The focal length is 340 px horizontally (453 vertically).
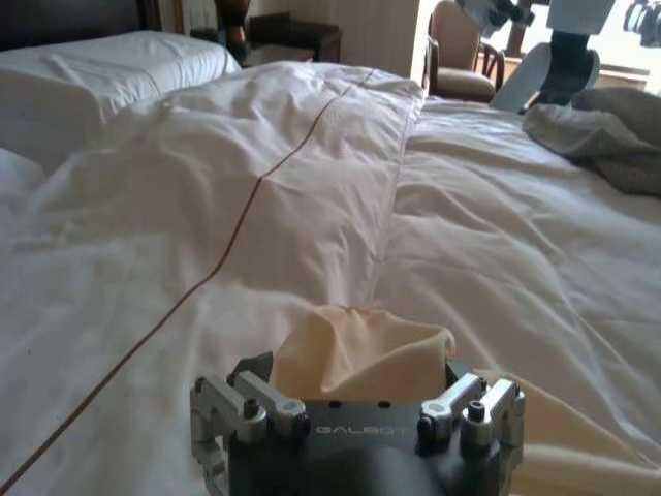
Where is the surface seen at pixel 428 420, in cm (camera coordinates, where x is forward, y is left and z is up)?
(12.0, -3.3, -4.6)

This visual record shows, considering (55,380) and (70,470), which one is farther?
(55,380)

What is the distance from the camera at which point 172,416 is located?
0.22 m

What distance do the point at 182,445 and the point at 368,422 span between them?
0.474 ft

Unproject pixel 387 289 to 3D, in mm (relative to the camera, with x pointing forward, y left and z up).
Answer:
(412, -64, -36)

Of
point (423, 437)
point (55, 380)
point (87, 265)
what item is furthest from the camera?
point (87, 265)

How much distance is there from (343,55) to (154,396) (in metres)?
3.04

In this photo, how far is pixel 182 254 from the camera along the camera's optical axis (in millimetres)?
373

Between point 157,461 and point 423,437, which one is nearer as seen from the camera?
point 423,437

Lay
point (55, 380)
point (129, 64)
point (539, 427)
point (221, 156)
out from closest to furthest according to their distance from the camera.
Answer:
1. point (55, 380)
2. point (539, 427)
3. point (221, 156)
4. point (129, 64)

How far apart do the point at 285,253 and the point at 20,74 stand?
0.75 meters

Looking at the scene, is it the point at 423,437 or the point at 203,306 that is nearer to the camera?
the point at 423,437

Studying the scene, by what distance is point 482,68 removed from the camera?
9.990 ft

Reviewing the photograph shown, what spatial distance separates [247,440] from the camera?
122mm

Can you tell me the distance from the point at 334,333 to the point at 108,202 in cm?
34.2

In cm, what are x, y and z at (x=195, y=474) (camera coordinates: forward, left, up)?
(20.4, 8.6, -10.3)

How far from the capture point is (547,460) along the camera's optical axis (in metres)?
0.24

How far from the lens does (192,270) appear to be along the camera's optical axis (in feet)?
1.16

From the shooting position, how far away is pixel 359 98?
34.73 inches

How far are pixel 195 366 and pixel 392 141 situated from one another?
583mm

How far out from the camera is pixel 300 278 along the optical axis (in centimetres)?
34.7

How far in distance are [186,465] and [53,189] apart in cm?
40.9

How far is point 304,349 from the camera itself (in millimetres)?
267
